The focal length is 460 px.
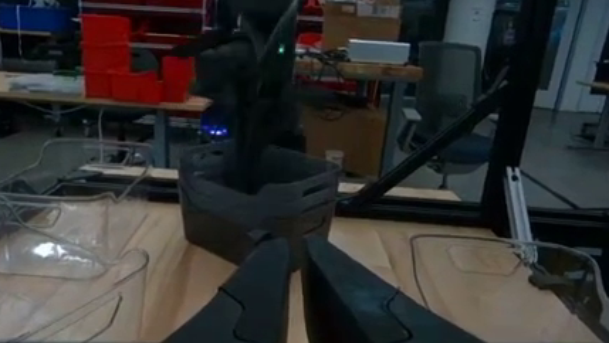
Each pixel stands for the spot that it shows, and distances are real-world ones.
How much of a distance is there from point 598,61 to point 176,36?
4.63 metres

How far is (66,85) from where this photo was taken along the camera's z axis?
2246mm

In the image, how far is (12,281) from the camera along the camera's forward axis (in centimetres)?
49.5

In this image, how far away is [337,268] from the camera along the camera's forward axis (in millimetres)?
85

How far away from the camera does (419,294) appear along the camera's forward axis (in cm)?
57.4

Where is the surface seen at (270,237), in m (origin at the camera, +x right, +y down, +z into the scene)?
(-0.042, 0.079, 0.546)

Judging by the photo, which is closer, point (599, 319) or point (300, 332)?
point (300, 332)

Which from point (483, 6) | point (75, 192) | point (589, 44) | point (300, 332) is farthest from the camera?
point (589, 44)

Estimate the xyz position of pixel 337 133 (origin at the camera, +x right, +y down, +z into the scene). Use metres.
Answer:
(0.184, -0.220, 2.749)

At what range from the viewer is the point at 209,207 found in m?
0.57

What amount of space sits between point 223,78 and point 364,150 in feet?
7.55

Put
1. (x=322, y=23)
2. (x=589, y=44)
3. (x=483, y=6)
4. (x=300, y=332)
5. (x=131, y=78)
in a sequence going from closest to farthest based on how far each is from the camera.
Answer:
(x=300, y=332) → (x=131, y=78) → (x=322, y=23) → (x=483, y=6) → (x=589, y=44)

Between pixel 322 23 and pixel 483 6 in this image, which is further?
pixel 483 6

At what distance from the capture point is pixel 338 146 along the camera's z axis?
276.3cm

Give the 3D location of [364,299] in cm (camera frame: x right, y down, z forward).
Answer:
(0.9, 2.0, 7.3)

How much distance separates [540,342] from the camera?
1.659 feet

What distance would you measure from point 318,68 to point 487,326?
1.99m

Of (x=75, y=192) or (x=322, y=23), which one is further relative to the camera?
(x=322, y=23)

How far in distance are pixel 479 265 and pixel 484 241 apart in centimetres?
9.8

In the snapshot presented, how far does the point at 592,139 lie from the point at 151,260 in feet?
18.96

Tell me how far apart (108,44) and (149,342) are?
196.8 centimetres

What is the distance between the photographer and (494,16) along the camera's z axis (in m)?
4.88

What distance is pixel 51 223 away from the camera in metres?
0.62
